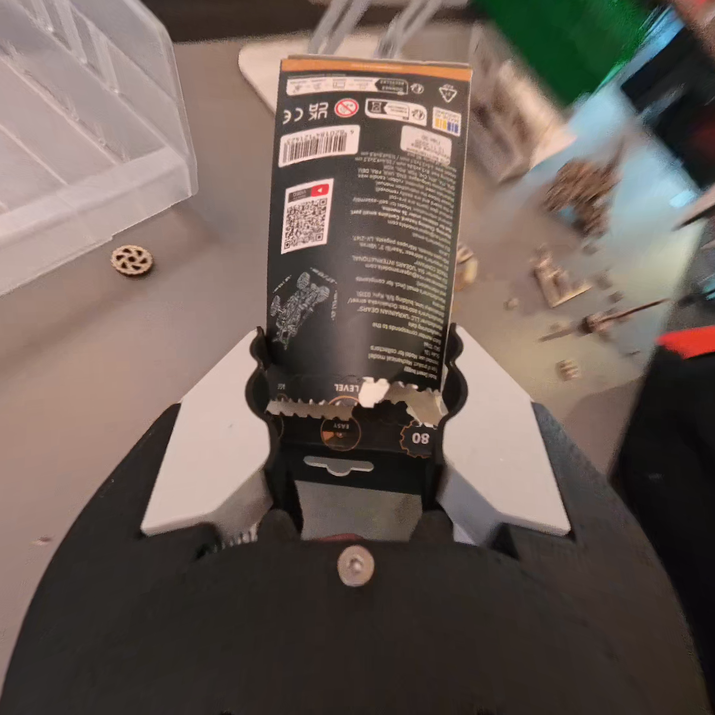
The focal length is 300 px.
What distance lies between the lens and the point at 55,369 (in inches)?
6.50

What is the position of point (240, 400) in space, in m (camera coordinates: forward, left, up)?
(0.089, 0.035, -0.013)

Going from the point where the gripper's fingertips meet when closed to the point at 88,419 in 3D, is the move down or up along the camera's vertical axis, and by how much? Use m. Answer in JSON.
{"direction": "down", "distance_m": 0.049}

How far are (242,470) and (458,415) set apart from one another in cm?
5.7

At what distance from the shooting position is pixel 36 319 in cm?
16.9

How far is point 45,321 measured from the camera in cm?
17.0

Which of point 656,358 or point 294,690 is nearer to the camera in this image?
point 294,690

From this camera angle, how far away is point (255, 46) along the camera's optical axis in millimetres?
294

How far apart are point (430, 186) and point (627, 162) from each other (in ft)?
2.534

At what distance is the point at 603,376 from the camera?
0.358 m

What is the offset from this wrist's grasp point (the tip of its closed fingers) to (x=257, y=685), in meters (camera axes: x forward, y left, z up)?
(-0.114, 0.013, -0.057)

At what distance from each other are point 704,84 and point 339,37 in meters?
2.280

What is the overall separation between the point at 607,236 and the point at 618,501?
22.58 inches

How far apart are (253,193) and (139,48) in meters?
0.106

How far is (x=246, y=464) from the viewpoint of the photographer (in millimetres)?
70

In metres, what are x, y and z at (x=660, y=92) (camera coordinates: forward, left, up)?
(1.650, -1.664, 1.455)

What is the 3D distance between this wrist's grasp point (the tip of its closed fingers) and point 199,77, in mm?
290

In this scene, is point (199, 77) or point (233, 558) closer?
point (233, 558)

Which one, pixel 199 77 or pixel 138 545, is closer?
pixel 138 545

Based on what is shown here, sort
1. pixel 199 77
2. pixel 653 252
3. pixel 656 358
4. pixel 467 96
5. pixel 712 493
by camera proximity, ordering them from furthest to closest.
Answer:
pixel 653 252
pixel 656 358
pixel 712 493
pixel 199 77
pixel 467 96

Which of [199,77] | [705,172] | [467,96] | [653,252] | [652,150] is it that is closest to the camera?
[467,96]

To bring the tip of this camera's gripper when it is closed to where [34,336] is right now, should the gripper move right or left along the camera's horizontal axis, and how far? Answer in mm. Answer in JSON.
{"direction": "left", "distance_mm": 179}

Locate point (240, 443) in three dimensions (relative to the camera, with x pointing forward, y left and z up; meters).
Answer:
(0.075, 0.029, -0.021)

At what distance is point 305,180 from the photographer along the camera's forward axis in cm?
11.9

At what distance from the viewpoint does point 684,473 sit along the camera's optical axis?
0.310m

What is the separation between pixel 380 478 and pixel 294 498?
8.6cm

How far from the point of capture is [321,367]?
4.54 inches
